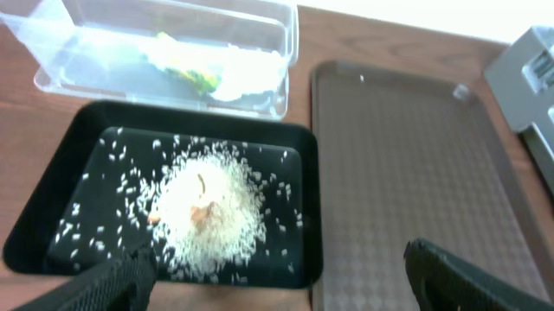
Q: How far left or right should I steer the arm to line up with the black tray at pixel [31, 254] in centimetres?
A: 22.0 cm left
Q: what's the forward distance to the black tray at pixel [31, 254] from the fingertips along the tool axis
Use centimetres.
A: About 11.3 cm
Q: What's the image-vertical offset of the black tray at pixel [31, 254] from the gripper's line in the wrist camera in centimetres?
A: 11.6 cm down
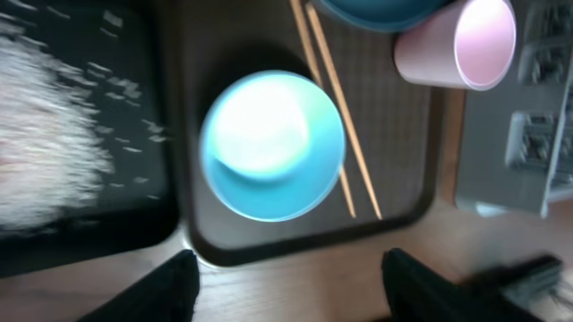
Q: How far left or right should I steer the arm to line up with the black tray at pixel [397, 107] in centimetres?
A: 12.3 cm right
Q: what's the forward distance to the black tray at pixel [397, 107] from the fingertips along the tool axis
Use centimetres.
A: About 25.2 cm
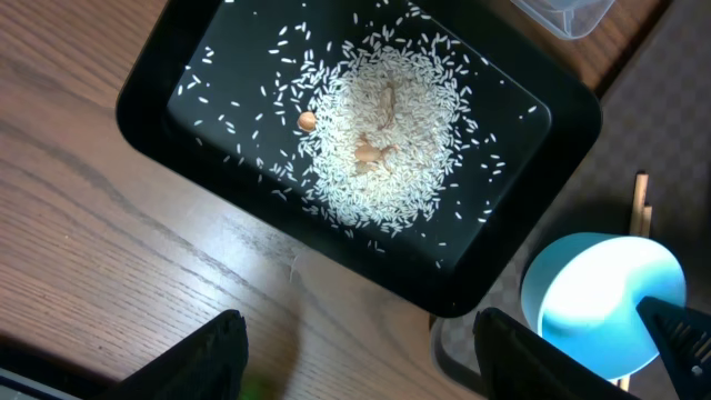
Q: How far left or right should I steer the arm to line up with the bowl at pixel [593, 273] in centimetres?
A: 19.9 cm right
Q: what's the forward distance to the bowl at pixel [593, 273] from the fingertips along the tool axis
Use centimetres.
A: About 17.3 cm
